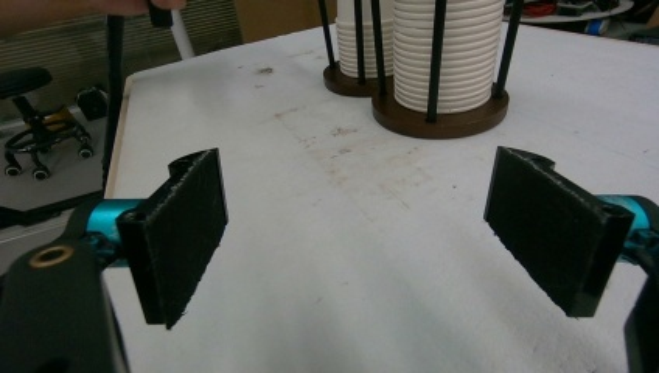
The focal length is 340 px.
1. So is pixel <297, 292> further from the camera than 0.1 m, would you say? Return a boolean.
true
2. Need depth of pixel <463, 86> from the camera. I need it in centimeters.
24
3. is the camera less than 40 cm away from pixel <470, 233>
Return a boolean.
true
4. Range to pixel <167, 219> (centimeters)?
7
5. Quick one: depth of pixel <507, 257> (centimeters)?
15
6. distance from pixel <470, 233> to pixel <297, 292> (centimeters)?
9
